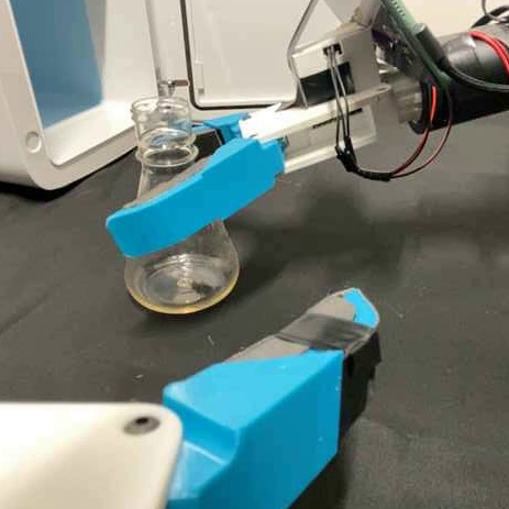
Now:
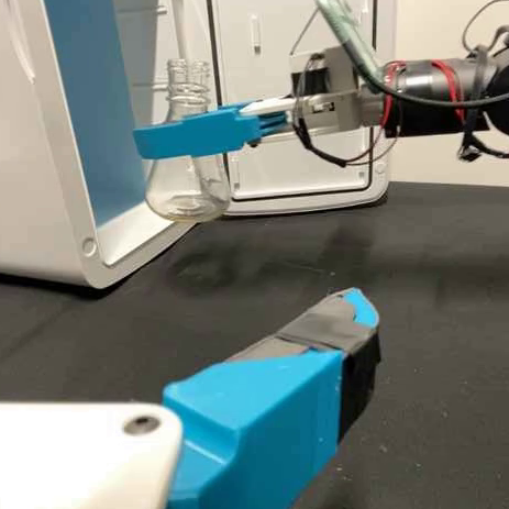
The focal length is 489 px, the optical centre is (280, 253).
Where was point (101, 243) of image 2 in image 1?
[48, 141]
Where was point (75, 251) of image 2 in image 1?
[17, 144]
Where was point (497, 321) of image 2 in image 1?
[464, 232]
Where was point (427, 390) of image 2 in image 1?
[389, 294]
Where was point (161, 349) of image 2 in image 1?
[114, 251]
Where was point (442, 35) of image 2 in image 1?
out of view
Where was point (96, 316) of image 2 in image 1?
[44, 218]
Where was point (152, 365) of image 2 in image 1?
[104, 267]
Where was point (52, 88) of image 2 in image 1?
out of view
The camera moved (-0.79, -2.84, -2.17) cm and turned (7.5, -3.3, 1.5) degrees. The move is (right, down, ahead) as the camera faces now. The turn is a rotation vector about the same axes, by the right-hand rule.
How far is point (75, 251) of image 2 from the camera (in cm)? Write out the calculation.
Same point in image 1: (17, 144)
Lens distortion: too large to triangulate
Estimated depth ≈ 48.6 cm
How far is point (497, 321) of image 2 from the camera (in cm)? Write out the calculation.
Same point in image 1: (464, 232)
Lens distortion: small
With the camera's turn undone = (464, 232) rotated by (-7.5, 3.3, -1.5) degrees = (498, 291)
Shift in y = 291 - 321 = -30 px
Pixels from centre = 291 - 253 = 38 px
Depth = (focal length · move down - pixels from centre · move ahead) / shift = (489 · (-2.84) - 38 · (-2.17)) / (-30) = (-1388.76 - (-82.46)) / (-30) = -1306.3 / (-30) = 43.5 cm
